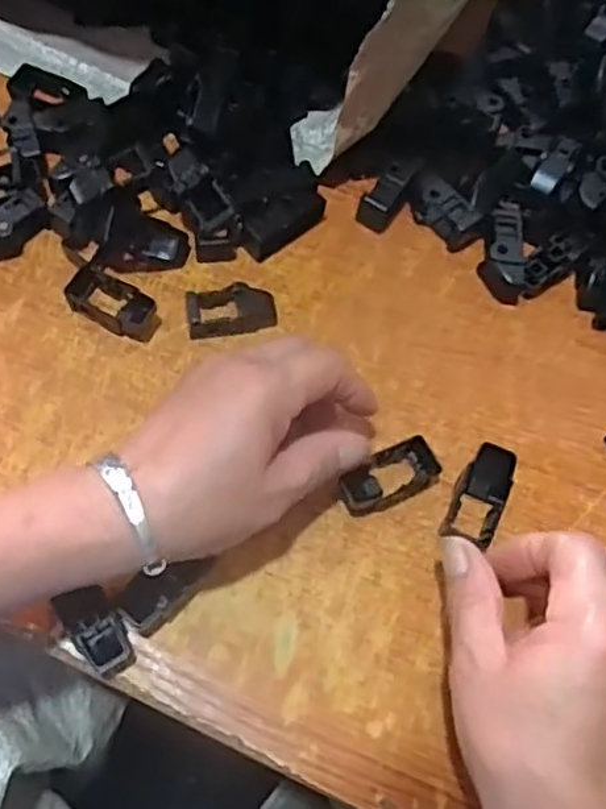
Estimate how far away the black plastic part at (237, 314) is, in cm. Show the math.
Endpoints: (186, 317), (274, 302)
Real size ≈ 4.9 cm
Size in the image = √((274 − 186)² + (317 − 302)²) = 89 px
Focal length ≈ 770 px
Distance = focal length × real size / size in the image = 770 × 4.9 / 89 = 42.4 cm
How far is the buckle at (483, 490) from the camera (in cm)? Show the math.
Endpoints: (497, 445), (465, 539)
Real size ≈ 4.9 cm
Size in the image = √((497 − 465)² + (539 − 445)²) = 99 px
Distance = focal length × real size / size in the image = 770 × 4.9 / 99 = 38.1 cm
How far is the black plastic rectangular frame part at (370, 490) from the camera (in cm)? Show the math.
Endpoints: (340, 499), (435, 454)
Real size ≈ 5.2 cm
Size in the image = √((435 − 340)² + (499 − 454)²) = 105 px
Distance = focal length × real size / size in the image = 770 × 5.2 / 105 = 38.1 cm
